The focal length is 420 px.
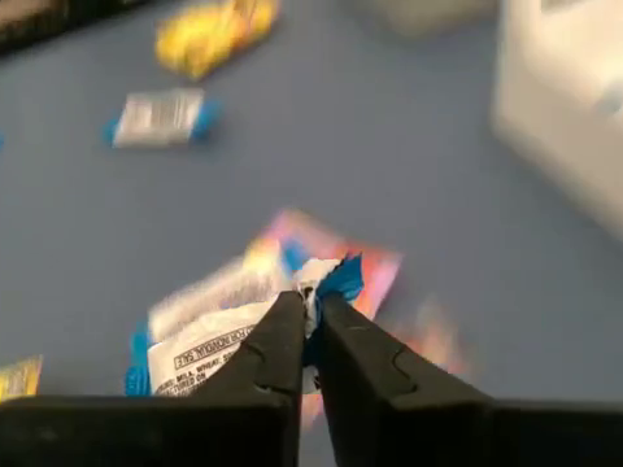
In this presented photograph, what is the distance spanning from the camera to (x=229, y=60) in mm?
358

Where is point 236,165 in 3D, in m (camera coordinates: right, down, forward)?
(-0.050, -0.045, 0.275)

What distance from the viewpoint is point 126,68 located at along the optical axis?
14.91 inches

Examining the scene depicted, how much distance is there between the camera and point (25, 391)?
176 mm

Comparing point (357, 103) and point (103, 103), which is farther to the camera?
point (103, 103)

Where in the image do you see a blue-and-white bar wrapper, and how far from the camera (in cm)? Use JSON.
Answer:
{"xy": [213, 336], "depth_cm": 18.5}

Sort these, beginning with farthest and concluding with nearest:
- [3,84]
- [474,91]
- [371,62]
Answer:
[3,84] → [371,62] → [474,91]

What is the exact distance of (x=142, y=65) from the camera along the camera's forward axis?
14.80 inches

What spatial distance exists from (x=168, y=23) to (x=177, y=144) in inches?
7.88

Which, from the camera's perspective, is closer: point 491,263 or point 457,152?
point 491,263

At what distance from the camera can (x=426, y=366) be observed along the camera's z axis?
0.227 ft

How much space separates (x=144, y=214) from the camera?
260 mm

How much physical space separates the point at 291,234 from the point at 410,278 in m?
0.062

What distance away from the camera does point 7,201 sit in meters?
0.286

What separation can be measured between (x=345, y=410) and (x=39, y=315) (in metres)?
0.215

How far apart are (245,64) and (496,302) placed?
26.9cm

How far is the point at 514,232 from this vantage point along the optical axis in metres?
0.218

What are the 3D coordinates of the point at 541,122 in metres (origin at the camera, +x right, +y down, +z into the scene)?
(0.115, -0.056, 0.222)
